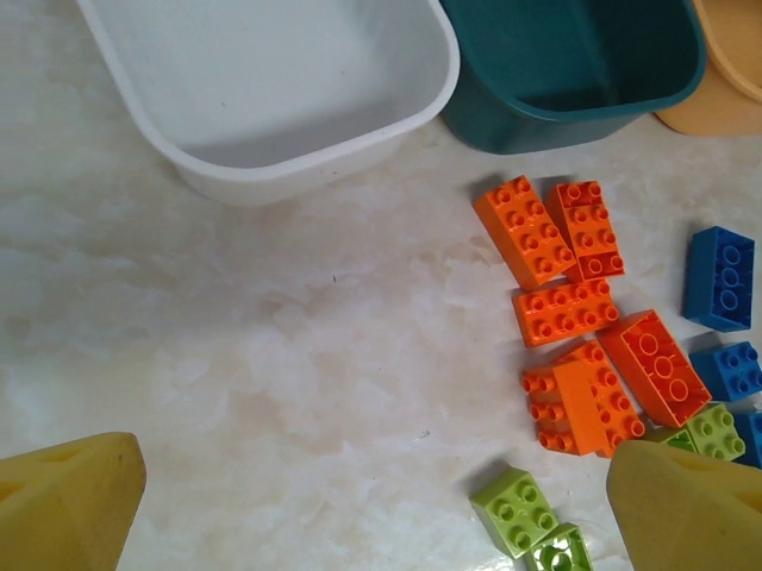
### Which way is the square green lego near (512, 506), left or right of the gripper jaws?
right

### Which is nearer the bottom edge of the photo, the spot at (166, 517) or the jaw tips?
The spot at (166, 517)

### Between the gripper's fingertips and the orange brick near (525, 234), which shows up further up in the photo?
The orange brick near (525, 234)

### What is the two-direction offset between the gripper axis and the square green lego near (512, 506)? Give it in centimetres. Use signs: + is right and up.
[7.0, -13.3]

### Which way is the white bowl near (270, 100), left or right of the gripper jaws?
left

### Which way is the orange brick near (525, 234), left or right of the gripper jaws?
right

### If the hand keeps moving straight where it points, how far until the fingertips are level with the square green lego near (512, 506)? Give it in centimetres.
9.7

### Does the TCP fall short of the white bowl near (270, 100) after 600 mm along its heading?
No

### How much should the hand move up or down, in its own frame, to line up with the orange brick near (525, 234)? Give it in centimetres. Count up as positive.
-2.1

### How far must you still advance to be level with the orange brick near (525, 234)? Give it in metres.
0.196

